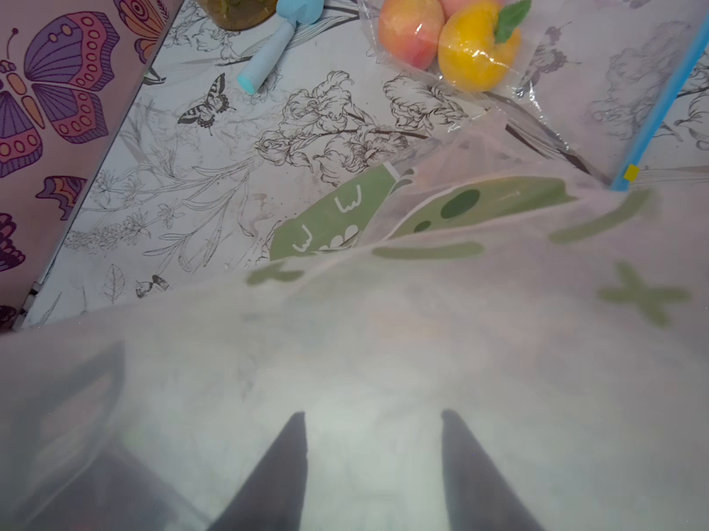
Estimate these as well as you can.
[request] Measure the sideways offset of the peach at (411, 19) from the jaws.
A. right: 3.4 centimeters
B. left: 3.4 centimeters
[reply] A. right: 3.4 centimeters
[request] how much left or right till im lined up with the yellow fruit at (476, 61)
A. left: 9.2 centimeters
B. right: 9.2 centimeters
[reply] B. right: 9.2 centimeters
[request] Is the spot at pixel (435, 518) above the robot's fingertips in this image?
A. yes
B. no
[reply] B. no
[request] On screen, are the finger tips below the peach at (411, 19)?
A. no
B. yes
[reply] B. yes
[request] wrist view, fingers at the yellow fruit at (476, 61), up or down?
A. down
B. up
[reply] B. up
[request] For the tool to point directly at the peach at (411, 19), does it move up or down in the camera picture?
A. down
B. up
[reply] B. up
